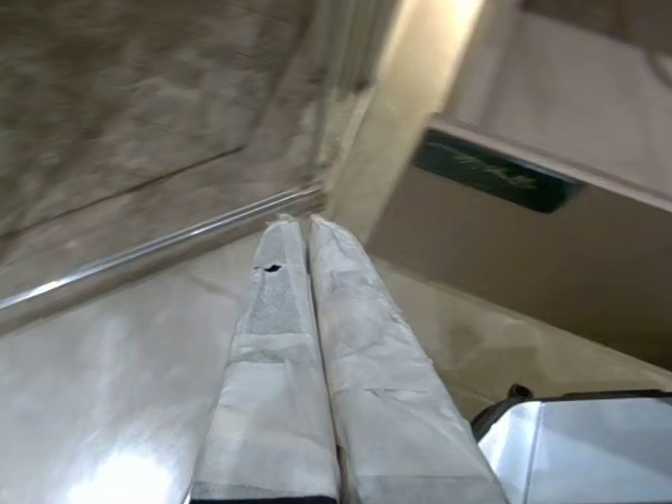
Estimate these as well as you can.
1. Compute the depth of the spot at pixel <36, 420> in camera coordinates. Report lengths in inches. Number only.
28.1
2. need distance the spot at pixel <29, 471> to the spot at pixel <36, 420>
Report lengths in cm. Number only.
6.1
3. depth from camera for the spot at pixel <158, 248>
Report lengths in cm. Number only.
75.9
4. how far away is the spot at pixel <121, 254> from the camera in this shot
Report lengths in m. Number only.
0.757
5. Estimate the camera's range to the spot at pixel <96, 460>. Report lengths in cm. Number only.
70.9
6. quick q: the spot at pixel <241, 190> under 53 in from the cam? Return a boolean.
True
